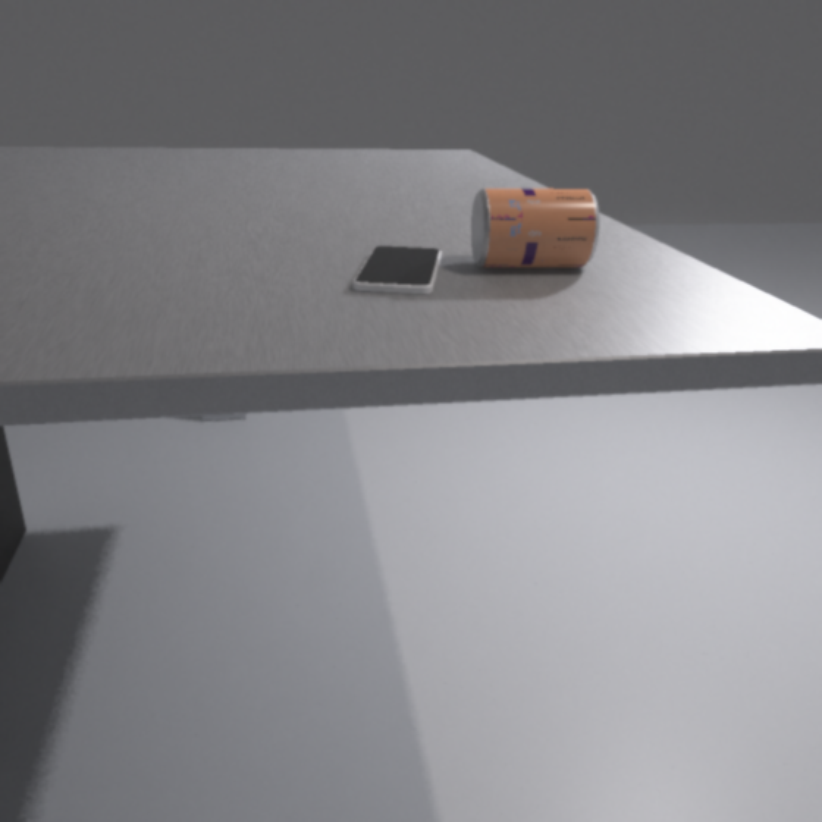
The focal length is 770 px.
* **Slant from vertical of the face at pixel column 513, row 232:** 6 degrees
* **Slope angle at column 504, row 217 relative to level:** 63 degrees
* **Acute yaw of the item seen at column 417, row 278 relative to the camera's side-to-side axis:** 84 degrees
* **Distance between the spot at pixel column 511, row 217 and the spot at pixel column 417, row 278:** 109 millimetres
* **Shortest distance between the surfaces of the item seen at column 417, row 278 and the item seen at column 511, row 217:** 31 millimetres
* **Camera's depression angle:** 25 degrees
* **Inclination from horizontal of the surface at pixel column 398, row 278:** 1 degree
